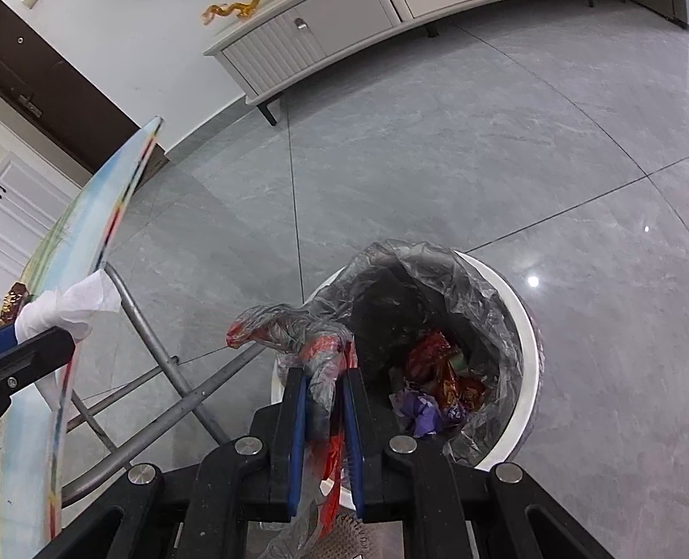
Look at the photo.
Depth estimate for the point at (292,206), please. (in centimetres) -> Roughly 91.7 cm.
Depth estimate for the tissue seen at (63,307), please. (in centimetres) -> Roughly 11.6 cm.
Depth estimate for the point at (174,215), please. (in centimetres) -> Roughly 127.7 cm.
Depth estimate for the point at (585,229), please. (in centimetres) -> Roughly 51.6 cm.
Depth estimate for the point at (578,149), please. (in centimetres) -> Roughly 59.3 cm.
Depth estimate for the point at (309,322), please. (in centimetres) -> Roughly 14.2 cm.
